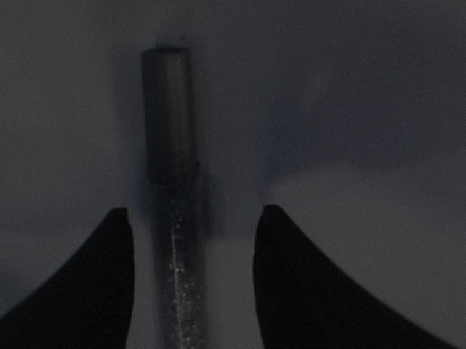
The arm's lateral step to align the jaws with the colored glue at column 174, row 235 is 4 millimeters to the left.
